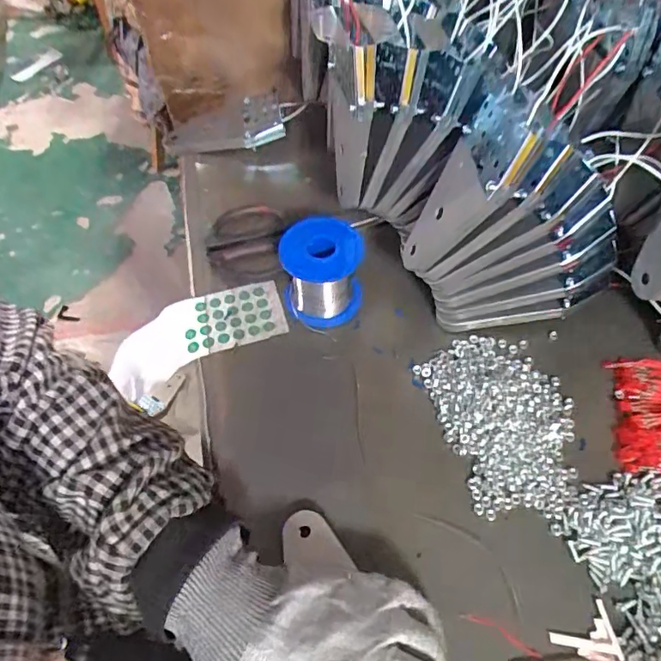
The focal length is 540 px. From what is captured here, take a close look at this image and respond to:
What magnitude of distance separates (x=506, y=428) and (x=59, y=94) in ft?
8.770

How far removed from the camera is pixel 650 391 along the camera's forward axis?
40.9 centimetres

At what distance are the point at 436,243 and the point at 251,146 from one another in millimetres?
286

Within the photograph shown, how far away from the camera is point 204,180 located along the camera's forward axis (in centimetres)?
58.1

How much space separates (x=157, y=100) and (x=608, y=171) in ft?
4.011

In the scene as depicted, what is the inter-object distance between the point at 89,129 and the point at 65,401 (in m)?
2.235

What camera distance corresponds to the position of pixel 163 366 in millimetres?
464

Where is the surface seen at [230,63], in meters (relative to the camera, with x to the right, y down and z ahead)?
(-0.111, -0.296, 0.606)

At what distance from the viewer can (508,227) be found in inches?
14.00

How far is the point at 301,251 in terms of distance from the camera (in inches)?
16.70

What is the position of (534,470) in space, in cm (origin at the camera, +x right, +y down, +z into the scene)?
(14.3, 9.9, 37.7)

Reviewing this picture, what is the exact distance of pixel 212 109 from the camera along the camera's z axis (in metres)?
0.609

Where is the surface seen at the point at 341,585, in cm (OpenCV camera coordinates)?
(0.6, 14.2, 30.2)

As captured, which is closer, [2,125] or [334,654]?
[334,654]

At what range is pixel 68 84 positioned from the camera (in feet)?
8.211

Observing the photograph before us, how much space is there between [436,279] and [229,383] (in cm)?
18.6

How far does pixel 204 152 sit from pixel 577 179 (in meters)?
0.407

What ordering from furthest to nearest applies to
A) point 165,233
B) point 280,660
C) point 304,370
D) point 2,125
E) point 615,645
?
point 2,125 > point 165,233 > point 304,370 > point 615,645 > point 280,660

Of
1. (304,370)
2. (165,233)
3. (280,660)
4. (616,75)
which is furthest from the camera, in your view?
(165,233)

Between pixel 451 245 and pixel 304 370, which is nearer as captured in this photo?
pixel 451 245

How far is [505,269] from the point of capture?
39.2 cm

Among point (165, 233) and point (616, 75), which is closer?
point (616, 75)

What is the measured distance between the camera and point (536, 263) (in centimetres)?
38.9
